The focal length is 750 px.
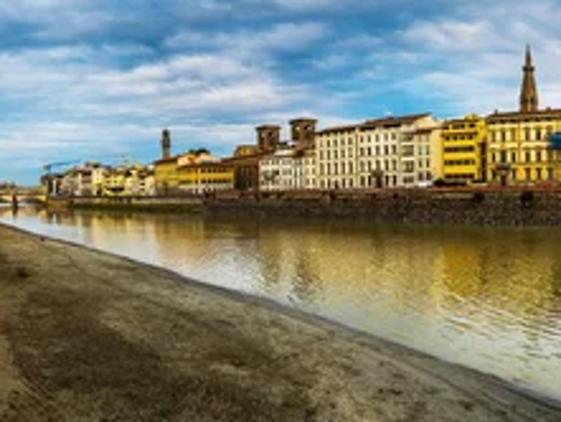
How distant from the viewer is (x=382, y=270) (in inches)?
1661

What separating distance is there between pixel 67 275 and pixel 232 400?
23298mm

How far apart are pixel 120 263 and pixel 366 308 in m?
21.5

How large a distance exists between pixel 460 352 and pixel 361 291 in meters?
13.3

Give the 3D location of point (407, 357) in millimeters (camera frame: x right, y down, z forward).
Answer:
(3309, 3783, 19426)

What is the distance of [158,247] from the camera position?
6623cm

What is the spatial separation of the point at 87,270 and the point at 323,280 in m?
12.2

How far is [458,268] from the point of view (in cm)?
4221

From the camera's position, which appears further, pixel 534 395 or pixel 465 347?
pixel 465 347

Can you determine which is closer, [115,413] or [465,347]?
[115,413]

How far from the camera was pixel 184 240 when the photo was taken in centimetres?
7626

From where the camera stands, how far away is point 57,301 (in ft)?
89.5

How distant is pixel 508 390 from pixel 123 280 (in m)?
22.6

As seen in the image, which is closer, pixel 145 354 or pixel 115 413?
pixel 115 413

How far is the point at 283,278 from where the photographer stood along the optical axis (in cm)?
4024

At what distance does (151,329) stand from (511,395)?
1073 cm

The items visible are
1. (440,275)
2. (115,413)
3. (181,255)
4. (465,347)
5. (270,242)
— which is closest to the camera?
(115,413)

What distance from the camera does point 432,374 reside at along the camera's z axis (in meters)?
17.2

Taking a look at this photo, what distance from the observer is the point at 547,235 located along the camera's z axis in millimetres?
71000

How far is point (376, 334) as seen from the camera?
77.7 ft

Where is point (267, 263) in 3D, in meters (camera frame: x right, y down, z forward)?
(-0.79, 3.41, 49.27)

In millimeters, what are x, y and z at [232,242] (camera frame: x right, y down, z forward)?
(-4466, 2971, 70538)

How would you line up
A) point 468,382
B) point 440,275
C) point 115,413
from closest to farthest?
point 115,413 < point 468,382 < point 440,275
